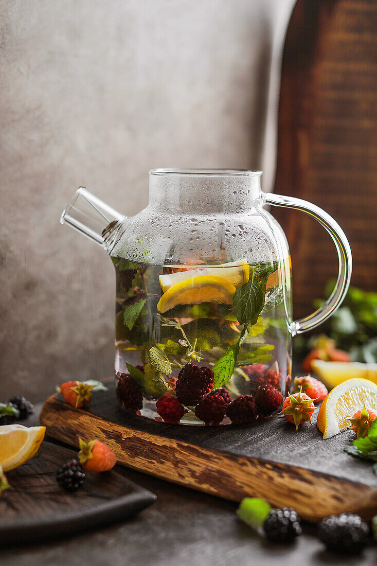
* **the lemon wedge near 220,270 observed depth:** 0.597 metres.
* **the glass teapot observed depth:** 0.595 metres.
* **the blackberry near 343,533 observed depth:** 0.509 metres.
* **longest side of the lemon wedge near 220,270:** 0.063 metres.
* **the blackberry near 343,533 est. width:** 0.025 metres.
